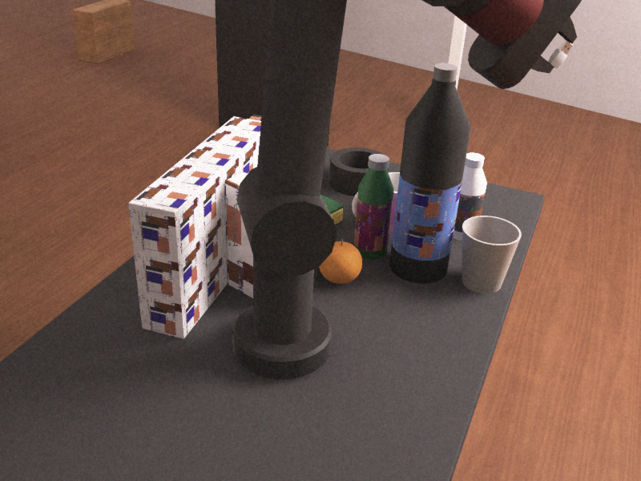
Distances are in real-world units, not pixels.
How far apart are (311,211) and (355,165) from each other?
603 mm

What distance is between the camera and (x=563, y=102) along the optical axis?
3545mm

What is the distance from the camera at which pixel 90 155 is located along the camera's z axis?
279.2 cm

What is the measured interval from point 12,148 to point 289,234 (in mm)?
2412

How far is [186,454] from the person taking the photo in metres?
0.742

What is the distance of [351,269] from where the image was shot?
39.09 inches

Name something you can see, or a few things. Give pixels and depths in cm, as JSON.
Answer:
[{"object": "box", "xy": [188, 229], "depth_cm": 85.0}, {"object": "bottle", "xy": [374, 209], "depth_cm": 103.8}]

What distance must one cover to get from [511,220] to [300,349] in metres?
0.534

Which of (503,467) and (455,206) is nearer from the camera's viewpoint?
(455,206)

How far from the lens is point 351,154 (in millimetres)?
1314

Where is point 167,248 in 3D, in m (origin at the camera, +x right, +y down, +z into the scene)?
(-0.181, 0.010, 0.835)

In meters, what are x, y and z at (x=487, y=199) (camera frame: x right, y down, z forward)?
(0.303, -0.075, 1.274)

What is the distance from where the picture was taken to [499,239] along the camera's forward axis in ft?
3.395

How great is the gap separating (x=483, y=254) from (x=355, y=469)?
378 mm

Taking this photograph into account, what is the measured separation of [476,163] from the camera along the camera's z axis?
3.559 feet

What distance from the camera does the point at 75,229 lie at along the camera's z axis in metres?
2.302

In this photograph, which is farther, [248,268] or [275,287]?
[248,268]

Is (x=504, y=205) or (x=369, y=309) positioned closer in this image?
(x=369, y=309)
